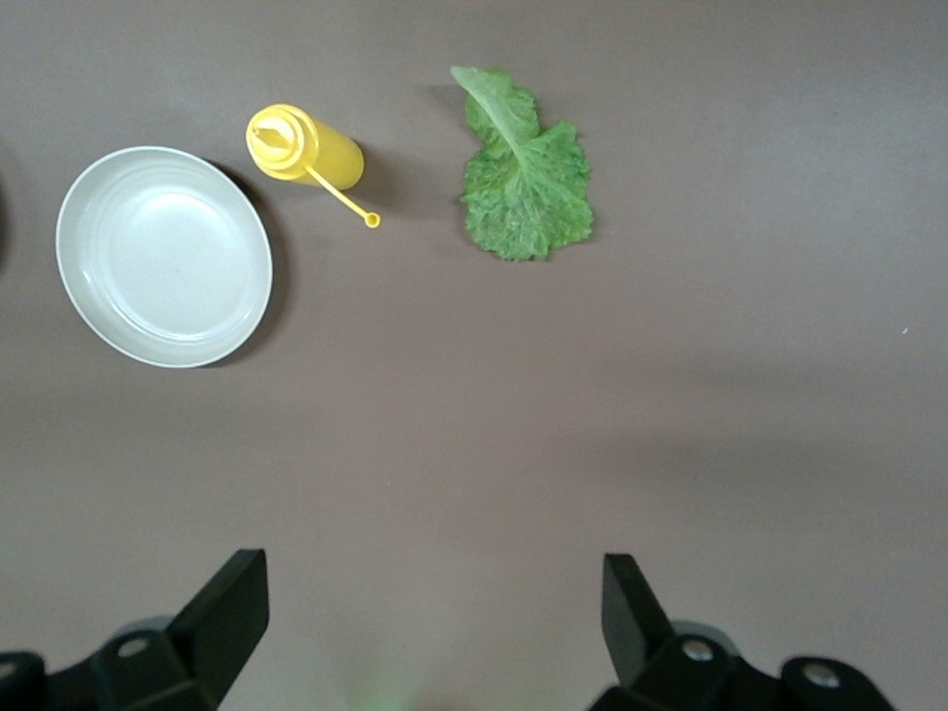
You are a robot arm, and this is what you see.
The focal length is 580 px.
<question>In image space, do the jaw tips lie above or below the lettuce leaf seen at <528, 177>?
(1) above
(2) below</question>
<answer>(2)</answer>
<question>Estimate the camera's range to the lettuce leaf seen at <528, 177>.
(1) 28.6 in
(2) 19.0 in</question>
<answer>(2)</answer>
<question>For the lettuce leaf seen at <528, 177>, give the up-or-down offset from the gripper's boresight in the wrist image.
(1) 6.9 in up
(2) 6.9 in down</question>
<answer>(1)</answer>
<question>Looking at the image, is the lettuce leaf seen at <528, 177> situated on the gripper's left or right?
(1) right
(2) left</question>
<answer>(1)</answer>
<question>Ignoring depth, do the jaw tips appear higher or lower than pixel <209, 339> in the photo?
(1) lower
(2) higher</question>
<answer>(1)</answer>
